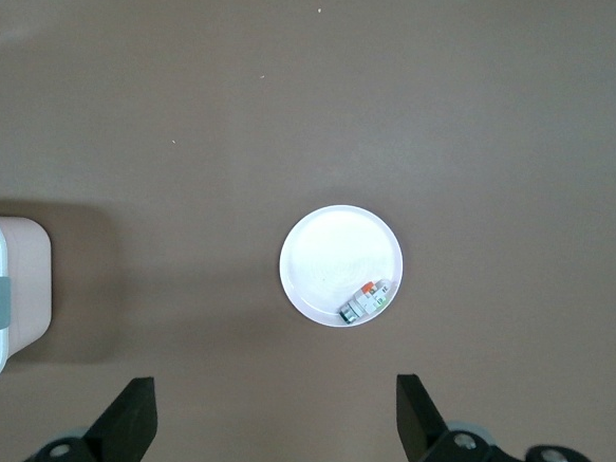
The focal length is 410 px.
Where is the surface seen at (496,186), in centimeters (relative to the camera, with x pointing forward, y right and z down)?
(61.9, 28.4, -6.7)

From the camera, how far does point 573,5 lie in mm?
600

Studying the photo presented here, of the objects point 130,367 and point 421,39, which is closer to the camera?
point 421,39

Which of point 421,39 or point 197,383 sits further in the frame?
point 197,383

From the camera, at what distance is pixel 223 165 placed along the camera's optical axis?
62.5cm

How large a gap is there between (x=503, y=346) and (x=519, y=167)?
0.28m

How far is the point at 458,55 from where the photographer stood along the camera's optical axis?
608mm

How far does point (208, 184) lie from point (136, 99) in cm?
16.9

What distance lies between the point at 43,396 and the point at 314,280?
482 mm

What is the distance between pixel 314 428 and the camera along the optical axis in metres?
0.65

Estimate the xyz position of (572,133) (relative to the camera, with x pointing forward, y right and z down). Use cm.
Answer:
(61.2, 39.6, -14.6)

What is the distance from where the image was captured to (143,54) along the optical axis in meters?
0.62

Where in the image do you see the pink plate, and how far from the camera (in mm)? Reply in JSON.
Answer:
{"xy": [322, 259], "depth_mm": 627}

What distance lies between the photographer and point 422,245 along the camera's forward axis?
0.63 m

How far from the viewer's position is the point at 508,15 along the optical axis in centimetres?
60.3

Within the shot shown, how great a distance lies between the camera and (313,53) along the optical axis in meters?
0.61

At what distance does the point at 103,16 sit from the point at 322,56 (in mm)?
339

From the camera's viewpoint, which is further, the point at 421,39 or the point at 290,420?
the point at 290,420
